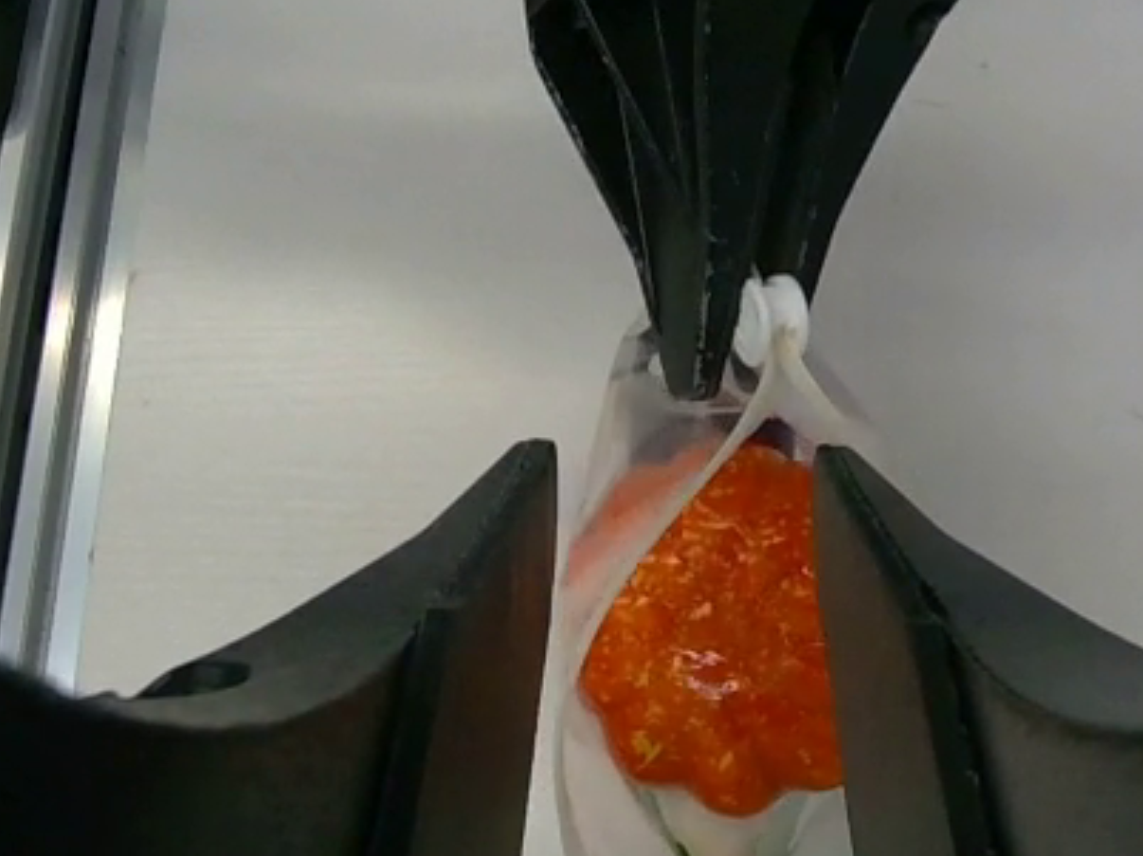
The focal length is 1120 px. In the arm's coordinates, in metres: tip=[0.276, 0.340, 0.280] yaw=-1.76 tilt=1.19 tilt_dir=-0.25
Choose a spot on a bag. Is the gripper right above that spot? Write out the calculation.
Bag: pixel (698, 752)
Spot straight below the gripper: (634, 544)
Gap right in the image ≈ 0.014 m
Gap up in the image ≈ -0.040 m
Image right, in the arm's axes = (cos(yaw), sin(yaw)) = (cos(-1.76), sin(-1.76)) = (-0.188, -0.982)
Image up, in the arm's axes = (-sin(yaw), cos(yaw)) = (0.982, -0.188)
Move = gap right * image right + gap up * image up = 0.014 * (-0.188, -0.982) + (-0.040) * (0.982, -0.188) = (-0.042, -0.006) m
Goal = tip + move = (0.276, 0.340) + (-0.042, -0.006) = (0.234, 0.334) m
Length of the move = sqrt((-0.042)^2 + (-0.006)^2) = 0.042 m
Lined up (within 0.02 m)? 0.042 >= 0.02, so no
